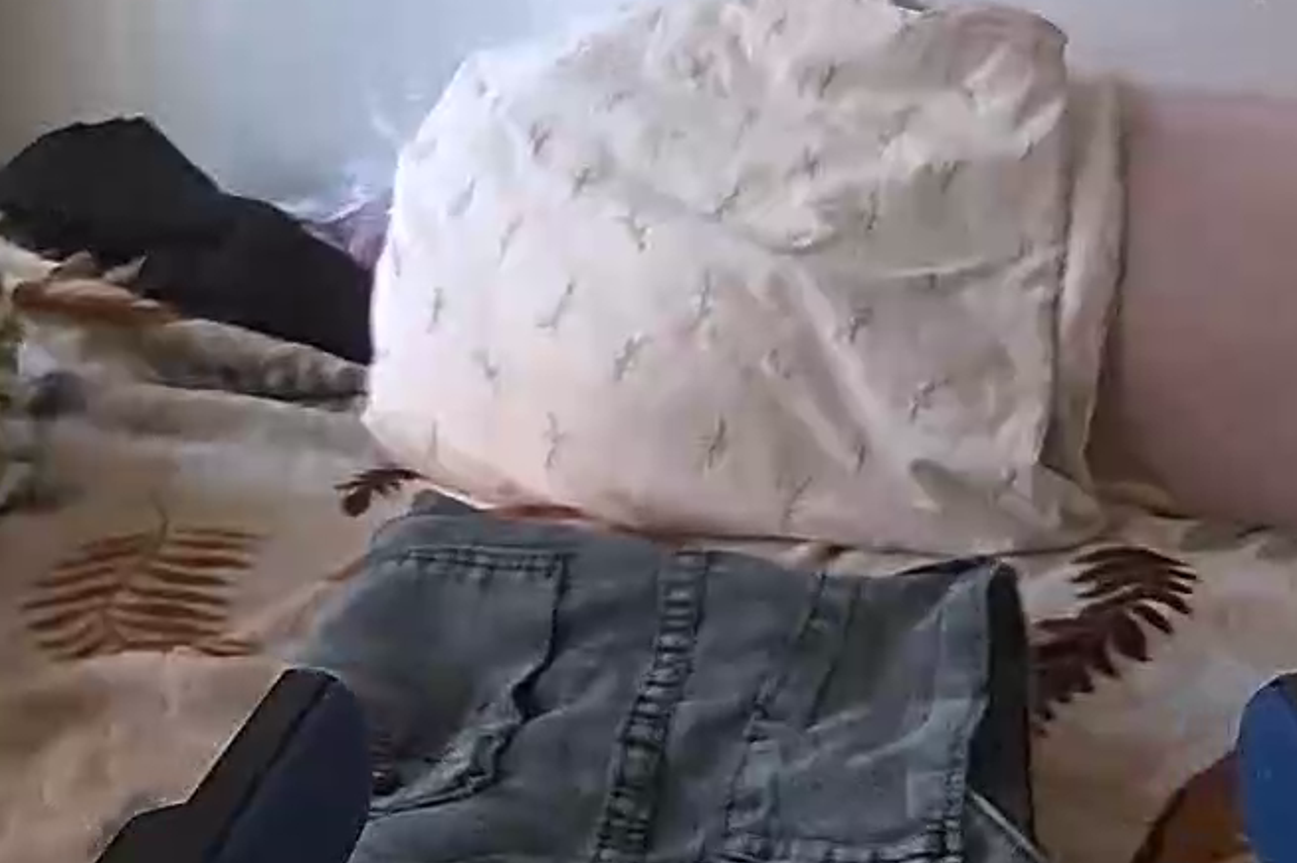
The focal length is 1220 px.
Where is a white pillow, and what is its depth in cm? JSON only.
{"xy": [761, 256], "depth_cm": 59.4}
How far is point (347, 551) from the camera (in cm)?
56.1
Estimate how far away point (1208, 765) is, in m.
0.413
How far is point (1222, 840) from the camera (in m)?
0.374
